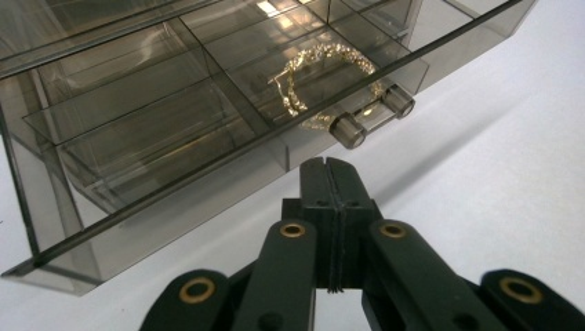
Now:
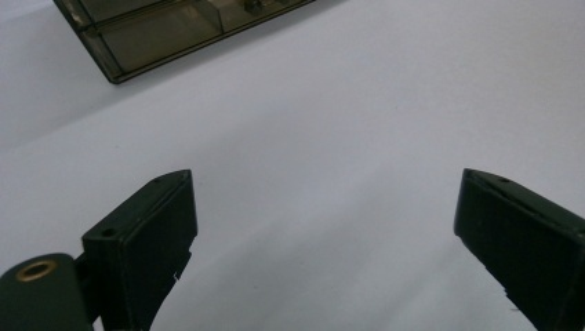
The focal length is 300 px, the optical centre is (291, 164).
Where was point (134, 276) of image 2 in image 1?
on the gripper
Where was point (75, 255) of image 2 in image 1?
out of view
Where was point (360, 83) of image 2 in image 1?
hidden
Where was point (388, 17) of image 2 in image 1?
[414, 129]
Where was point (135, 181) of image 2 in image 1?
out of view
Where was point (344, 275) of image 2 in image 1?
out of view
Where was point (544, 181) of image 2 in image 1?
out of view
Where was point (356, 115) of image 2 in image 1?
hidden
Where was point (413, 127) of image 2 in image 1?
hidden
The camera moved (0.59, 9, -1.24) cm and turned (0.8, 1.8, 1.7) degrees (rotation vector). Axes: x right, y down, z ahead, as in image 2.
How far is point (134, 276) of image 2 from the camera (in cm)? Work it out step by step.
In image 1: it moves with the camera, so can't triangulate
Estimated depth ≈ 6.2 cm
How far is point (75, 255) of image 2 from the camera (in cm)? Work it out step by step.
In image 1: out of view, so can't triangulate
Estimated depth ≈ 12.6 cm
